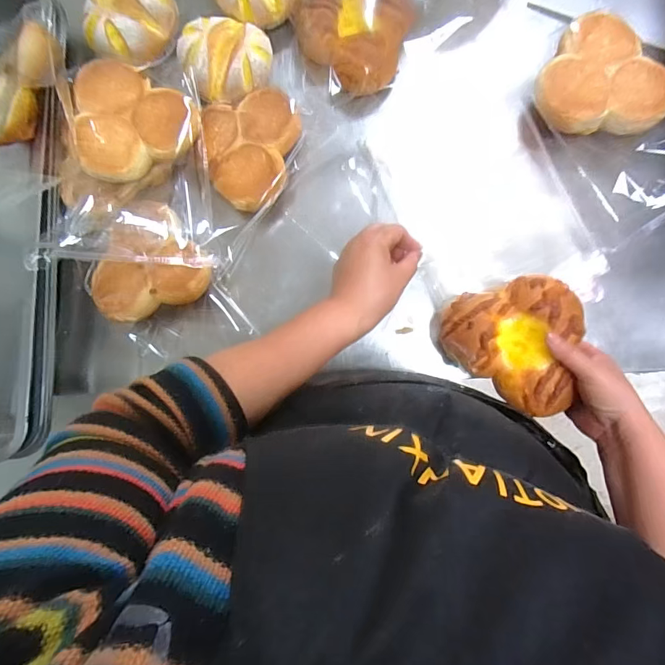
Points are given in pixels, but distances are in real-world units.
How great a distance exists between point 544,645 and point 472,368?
0.324 m

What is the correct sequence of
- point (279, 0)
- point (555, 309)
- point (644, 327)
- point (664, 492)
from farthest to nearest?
1. point (279, 0)
2. point (644, 327)
3. point (555, 309)
4. point (664, 492)

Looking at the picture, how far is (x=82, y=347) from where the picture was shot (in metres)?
0.579

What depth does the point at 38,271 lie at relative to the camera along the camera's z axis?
0.505 metres

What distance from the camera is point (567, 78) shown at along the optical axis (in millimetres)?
489

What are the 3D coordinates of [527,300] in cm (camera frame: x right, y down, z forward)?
(20.2, -3.3, 44.6)

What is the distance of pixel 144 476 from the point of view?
0.240 meters

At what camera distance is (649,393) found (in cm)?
124.5

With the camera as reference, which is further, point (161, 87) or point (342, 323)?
point (161, 87)

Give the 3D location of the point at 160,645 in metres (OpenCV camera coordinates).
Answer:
(-0.050, 0.091, 0.126)

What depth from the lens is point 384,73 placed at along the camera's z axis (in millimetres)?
546

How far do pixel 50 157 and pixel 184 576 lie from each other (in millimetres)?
566

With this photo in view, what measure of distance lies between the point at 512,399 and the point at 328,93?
0.435 m

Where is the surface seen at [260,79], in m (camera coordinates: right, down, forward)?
(-0.090, -0.316, 0.538)

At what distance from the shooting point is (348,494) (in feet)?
0.602

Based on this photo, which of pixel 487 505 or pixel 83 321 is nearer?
pixel 487 505

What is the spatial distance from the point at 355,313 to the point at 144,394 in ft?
0.590

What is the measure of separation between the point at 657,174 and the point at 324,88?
42.5 centimetres

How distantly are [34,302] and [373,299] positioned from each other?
40.1 cm

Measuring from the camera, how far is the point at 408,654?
14.2cm

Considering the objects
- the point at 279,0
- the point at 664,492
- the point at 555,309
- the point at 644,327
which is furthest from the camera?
the point at 279,0

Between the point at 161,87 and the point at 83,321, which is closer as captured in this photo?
the point at 161,87

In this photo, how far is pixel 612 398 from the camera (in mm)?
395
